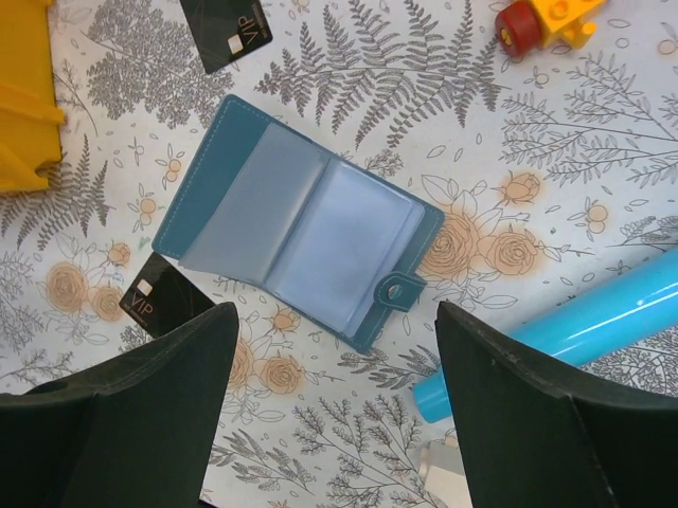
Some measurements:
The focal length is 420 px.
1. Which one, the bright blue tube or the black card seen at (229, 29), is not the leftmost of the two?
the bright blue tube
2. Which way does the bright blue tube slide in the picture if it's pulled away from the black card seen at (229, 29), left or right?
right
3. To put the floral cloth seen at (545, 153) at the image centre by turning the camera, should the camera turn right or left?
right
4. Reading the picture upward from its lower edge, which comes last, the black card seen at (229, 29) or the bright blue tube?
the black card
